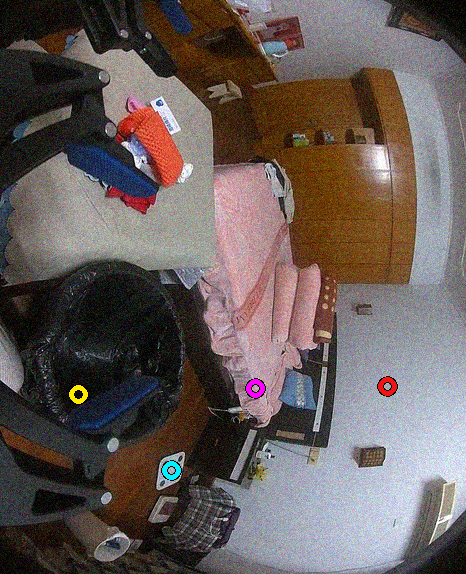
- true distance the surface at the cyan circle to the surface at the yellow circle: 1.32m.
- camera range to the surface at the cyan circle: 1.11m.
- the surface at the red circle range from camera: 1.69m.
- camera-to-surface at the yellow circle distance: 0.33m.
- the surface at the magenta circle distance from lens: 1.37m.
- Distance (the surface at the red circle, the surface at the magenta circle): 1.63m.
